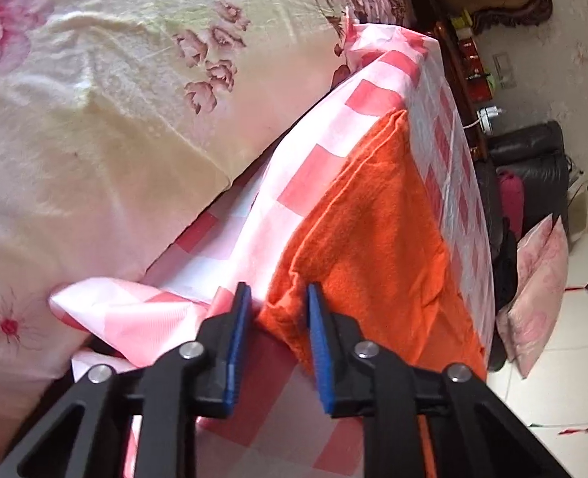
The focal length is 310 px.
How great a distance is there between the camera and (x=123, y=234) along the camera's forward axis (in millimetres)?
198

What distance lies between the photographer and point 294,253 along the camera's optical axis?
0.138 meters

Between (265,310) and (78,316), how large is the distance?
116mm

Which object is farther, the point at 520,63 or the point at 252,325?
the point at 520,63

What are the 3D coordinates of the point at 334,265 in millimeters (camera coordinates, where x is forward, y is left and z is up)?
(149, -20, -13)

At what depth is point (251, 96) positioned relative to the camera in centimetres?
29.2

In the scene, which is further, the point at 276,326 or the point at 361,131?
the point at 361,131

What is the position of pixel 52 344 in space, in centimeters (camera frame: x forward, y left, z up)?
(15.4, 16.5, -7.8)

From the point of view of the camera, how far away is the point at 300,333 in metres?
0.124

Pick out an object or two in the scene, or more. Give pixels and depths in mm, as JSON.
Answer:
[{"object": "pink checked tablecloth", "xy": [328, 169], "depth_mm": 169}]

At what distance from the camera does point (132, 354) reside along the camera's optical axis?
0.134m

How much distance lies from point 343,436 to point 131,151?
24.2cm

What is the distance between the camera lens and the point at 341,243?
0.154 meters

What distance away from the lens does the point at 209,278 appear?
24.7cm

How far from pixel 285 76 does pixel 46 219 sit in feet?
0.988

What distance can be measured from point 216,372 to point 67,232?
0.519 feet

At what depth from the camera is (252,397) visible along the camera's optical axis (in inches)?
4.36

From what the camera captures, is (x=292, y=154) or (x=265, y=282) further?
(x=292, y=154)
